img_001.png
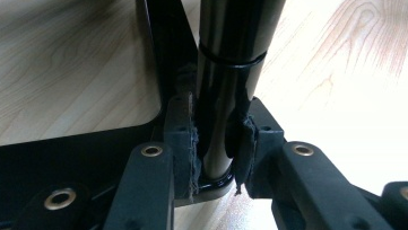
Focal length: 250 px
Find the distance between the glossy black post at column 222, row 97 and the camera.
7 centimeters

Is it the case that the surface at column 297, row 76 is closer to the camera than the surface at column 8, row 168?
No

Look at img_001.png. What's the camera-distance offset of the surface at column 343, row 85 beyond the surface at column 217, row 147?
7 centimeters

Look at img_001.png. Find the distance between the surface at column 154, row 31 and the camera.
16 centimeters

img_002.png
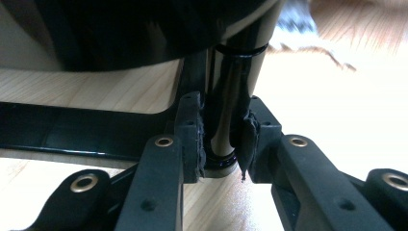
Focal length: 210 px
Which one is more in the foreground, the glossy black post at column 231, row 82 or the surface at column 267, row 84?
The glossy black post at column 231, row 82

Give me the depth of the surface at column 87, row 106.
13 centimeters

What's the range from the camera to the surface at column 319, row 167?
6 centimeters

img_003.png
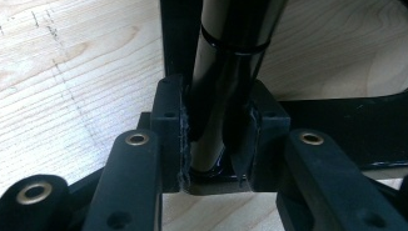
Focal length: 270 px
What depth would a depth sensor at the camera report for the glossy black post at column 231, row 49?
7 centimeters

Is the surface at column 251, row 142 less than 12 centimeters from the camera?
Yes

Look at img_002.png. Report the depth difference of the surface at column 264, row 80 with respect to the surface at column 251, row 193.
4 centimeters

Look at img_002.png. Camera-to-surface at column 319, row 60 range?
16 centimeters

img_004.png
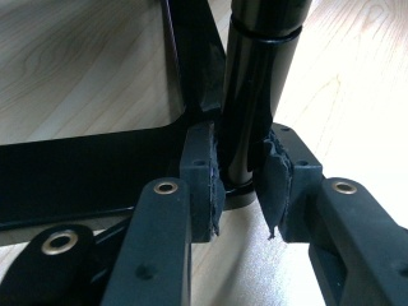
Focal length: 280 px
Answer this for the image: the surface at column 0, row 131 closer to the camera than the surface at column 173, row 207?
No

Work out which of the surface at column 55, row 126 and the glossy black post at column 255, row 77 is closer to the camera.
The glossy black post at column 255, row 77

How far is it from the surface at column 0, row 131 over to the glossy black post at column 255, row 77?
13 centimeters

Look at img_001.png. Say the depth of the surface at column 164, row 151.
7 centimeters

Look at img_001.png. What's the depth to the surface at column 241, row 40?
6 centimeters

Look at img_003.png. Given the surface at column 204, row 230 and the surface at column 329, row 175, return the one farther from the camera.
The surface at column 204, row 230

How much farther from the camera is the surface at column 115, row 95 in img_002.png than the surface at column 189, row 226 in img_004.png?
7 centimeters

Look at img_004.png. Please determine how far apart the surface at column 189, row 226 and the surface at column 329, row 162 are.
9 centimeters

